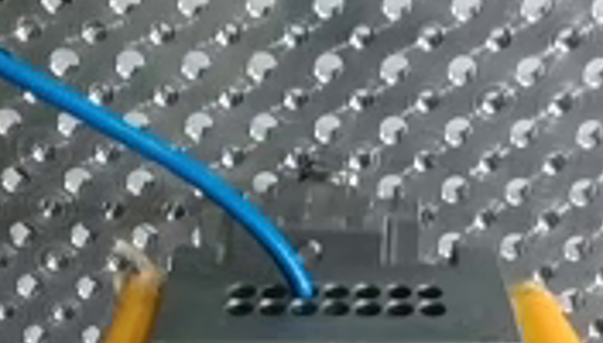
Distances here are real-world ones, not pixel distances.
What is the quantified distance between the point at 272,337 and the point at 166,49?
20.6 cm

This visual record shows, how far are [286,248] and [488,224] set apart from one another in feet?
0.712

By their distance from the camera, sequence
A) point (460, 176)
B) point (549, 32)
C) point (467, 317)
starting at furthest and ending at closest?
1. point (460, 176)
2. point (549, 32)
3. point (467, 317)

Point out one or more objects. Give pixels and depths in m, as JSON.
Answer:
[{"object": "grey connector", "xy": [340, 330], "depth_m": 0.115}]

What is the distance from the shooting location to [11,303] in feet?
1.156

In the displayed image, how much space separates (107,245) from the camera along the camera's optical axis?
33.9 cm

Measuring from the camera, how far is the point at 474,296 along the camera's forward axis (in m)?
0.119

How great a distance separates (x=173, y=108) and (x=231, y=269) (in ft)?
0.646

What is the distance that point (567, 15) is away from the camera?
11.66 inches

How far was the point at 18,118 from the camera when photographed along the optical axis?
0.324m

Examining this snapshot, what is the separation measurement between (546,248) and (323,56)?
9.5 cm

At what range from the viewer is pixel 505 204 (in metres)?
0.323

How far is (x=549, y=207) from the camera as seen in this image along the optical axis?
0.323 meters

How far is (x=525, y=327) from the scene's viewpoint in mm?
123

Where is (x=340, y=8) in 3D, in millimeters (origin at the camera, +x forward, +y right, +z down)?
(300, 12, -48)

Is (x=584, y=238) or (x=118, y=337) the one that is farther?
(x=584, y=238)

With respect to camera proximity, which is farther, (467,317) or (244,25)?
(244,25)

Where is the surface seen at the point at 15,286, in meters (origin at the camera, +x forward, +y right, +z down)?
(0.349, -0.096, 0.038)
